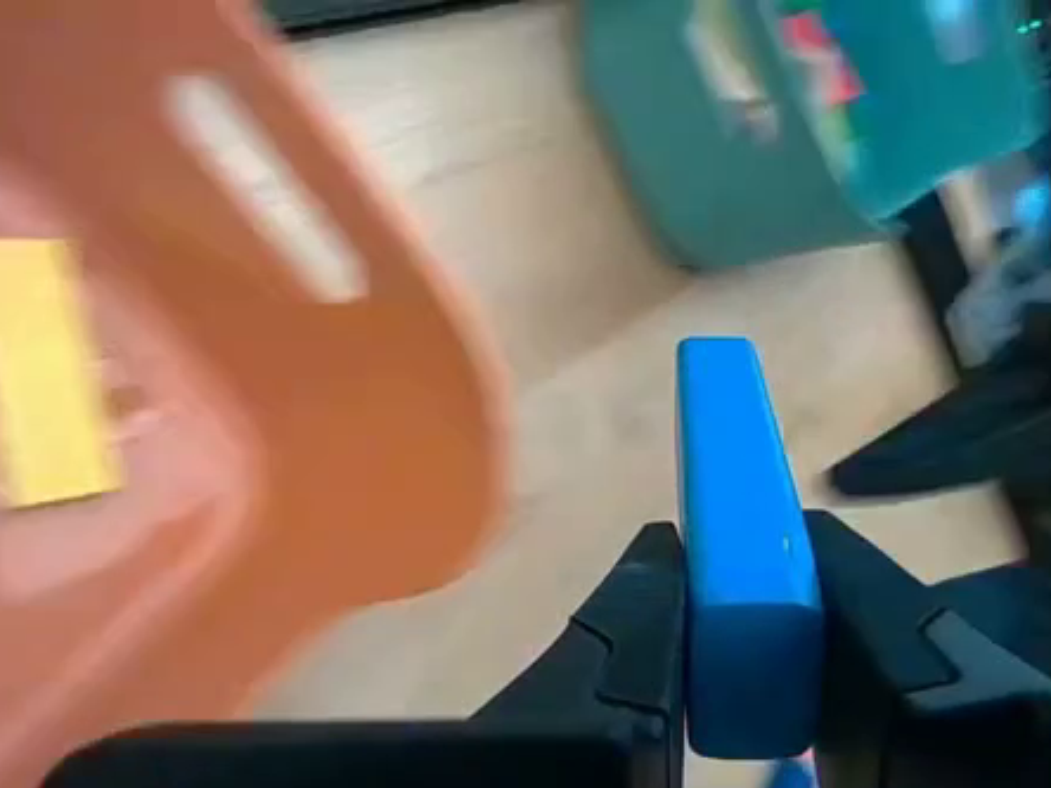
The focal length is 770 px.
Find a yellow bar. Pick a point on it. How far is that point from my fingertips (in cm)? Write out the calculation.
Where the fingertips would meet: pixel (709, 566), depth ≈ 11.0 cm
Yellow bar: pixel (34, 379), depth ≈ 20.4 cm
Forward = object depth - fingertip depth = 20.4 - 11.0 = 9.4 cm
Right of the fingertips ≈ -17.2 cm
Down from the fingertips ≈ -3.3 cm
Total distance = √(forward² + right² + down²) = √(9.4² + (-17.2)² + (-3.3)²) = 19.9 cm
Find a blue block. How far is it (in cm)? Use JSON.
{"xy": [756, 599], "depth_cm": 8.0}
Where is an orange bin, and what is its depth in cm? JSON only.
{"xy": [88, 616], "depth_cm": 21.5}
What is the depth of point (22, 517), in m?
0.209
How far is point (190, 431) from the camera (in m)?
0.239
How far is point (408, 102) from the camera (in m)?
0.308
